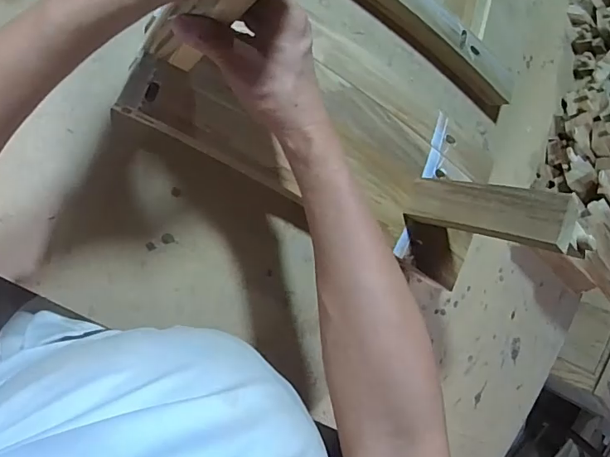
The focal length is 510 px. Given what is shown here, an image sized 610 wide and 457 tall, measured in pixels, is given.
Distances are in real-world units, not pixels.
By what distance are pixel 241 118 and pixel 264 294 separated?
0.647ft

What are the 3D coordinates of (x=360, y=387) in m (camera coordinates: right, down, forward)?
(0.045, 0.112, 0.361)

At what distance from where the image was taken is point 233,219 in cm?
53.1

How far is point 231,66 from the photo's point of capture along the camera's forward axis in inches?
13.95

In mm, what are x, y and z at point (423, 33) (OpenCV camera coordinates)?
(164, -241, 602)

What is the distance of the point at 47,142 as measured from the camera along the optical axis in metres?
0.433

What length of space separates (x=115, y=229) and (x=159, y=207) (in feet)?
0.163

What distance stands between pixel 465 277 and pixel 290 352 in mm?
288

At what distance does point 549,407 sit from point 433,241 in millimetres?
1725

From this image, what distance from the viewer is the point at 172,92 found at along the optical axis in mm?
450

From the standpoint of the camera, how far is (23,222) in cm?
42.5

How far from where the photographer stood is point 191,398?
292mm

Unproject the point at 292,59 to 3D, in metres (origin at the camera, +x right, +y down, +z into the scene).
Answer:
(-0.003, -0.120, 0.355)

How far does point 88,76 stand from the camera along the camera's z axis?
0.448 m

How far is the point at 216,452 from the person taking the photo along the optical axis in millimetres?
264

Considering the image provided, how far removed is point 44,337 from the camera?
43.7 centimetres
